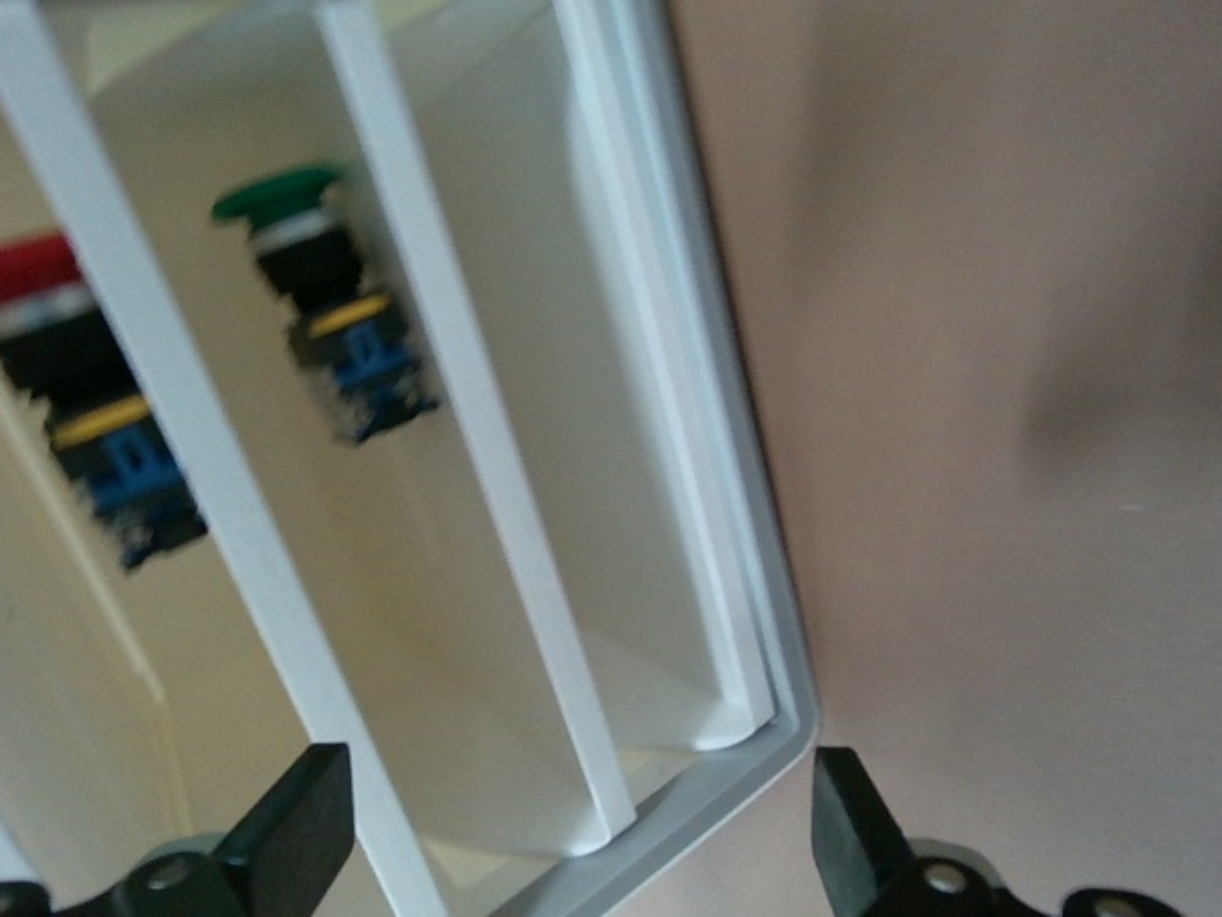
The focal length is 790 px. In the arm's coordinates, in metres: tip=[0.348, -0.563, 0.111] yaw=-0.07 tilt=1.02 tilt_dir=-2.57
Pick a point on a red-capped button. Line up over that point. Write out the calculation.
Red-capped button: at (71, 404)
Spot straight below the gripper: (919, 560)
Gap right in the image ≈ -0.124 m
Gap up in the image ≈ 0.058 m
Image right, in the arm's axes = (cos(yaw), sin(yaw)) = (cos(-0.07), sin(-0.07)) = (0.998, -0.070)
Image up, in the arm's axes = (-sin(yaw), cos(yaw)) = (0.070, 0.998)
Move = gap right · image right + gap up · image up = -0.124 · (0.998, -0.070) + 0.058 · (0.070, 0.998) = (-0.120, 0.067) m
Target = tip + move = (0.348, -0.563) + (-0.120, 0.067) = (0.228, -0.496) m
Length of the move = √((-0.120)² + 0.067²) = 0.137 m
Lined up before the move (within 0.02 m)? 0.137 ≥ 0.02, so no
